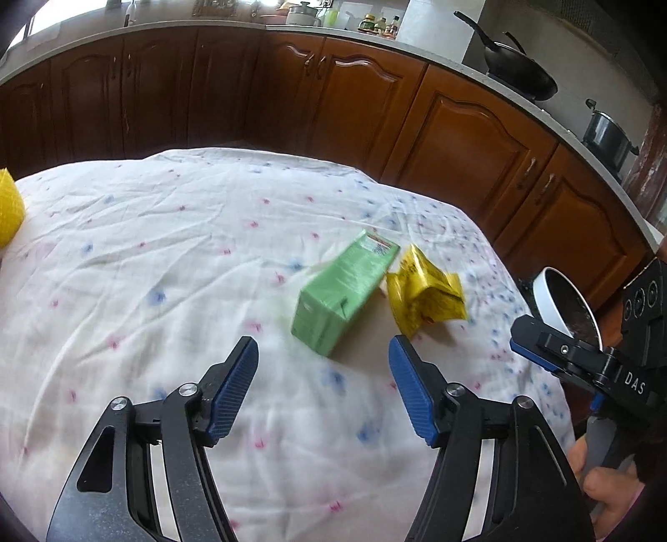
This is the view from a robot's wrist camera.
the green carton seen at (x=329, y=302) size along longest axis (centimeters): 9.1
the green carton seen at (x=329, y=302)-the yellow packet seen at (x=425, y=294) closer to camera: green carton
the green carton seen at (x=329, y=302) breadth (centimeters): 3.0
